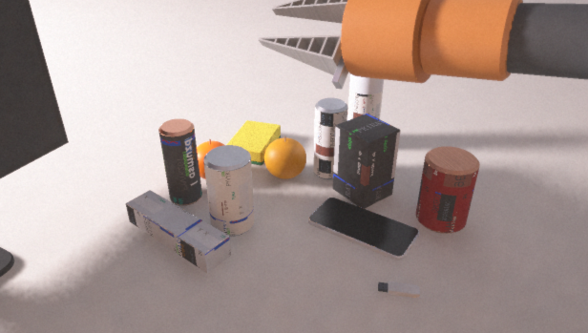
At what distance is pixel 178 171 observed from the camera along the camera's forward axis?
738mm

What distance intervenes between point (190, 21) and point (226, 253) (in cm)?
121.4

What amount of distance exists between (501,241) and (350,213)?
0.714 ft

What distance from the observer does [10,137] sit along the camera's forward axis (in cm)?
68.6

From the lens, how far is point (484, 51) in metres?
0.316

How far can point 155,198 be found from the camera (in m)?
0.731

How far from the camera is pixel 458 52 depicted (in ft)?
1.066

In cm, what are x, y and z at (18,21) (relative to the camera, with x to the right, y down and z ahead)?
(-37.9, -20.0, 65.3)

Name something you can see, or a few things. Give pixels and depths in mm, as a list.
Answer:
- sponge [256, 138]: 904 mm
- box [179, 230]: 669 mm
- can [180, 161]: 730 mm

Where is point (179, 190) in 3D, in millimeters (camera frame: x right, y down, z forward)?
(-179, 37, 757)

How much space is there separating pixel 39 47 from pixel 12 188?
271 millimetres

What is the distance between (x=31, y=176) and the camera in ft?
2.782

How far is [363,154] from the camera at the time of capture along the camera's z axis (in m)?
0.723

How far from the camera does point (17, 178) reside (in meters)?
0.843
